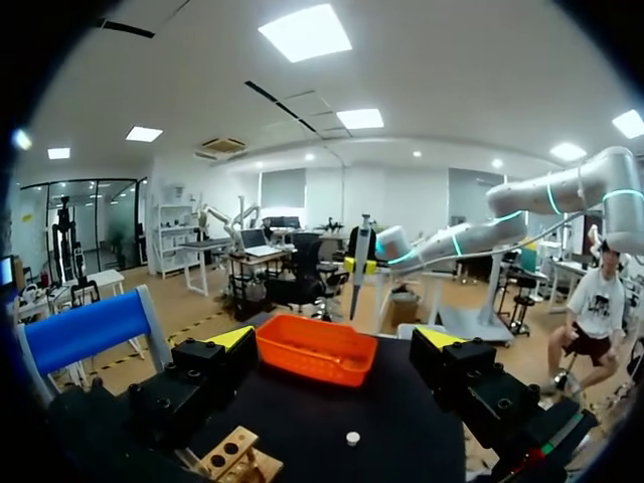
1. Give me the direct distance from the spot at pixel <415, 115> to the spot at pixel <266, 172>. Report lengths in feet.
Somewhere around 15.8 feet.
2. I'd like the distance from the camera to the spot at pixel <266, 172>. Report lengths in feet.
Approximately 19.6 feet.
3. Estimate the extra distance from the camera to the spot at pixel <415, 115> compared with the spot at pixel <390, 425>. Report lengths in feet.
By about 6.8 feet.
4. What distance separates the spot at pixel <196, 255> from the spot at pixel <288, 312>? Report lengths in feet.
Close to 10.6 feet.
5. Give me the depth of the spot at pixel <288, 312>. Report lengths in feet.
8.1 feet.
6. Where along the depth axis is the spot at pixel <314, 102>, counting from the camera? Report lengths in feet.
It's 7.3 feet away.
